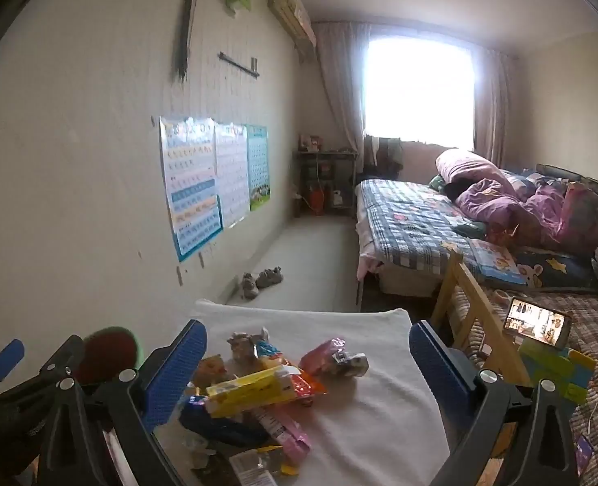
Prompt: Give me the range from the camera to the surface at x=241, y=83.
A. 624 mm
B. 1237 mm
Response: B.

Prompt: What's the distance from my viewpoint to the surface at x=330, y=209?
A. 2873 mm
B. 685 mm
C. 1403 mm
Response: A.

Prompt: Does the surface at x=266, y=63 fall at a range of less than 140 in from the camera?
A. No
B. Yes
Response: B.

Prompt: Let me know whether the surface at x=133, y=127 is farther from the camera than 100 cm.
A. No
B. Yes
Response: A.

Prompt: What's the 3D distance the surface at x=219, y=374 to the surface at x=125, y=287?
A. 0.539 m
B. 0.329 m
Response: A.

